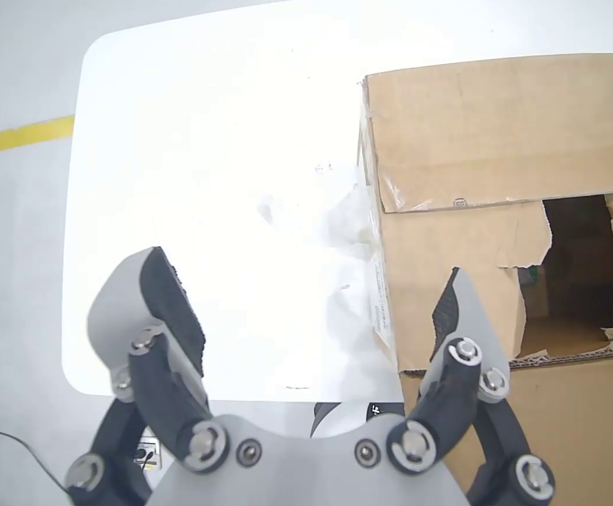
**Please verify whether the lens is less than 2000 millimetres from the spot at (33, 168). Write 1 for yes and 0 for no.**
1

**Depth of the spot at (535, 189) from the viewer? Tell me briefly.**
Approximately 195 millimetres.

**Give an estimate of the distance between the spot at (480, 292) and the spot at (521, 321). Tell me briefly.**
approx 36 millimetres

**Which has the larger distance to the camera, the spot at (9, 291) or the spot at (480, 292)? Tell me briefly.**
It's the spot at (9, 291).

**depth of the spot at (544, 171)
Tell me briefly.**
196 millimetres, roughly.

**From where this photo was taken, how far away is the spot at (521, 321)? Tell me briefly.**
The spot at (521, 321) sits about 189 millimetres away.

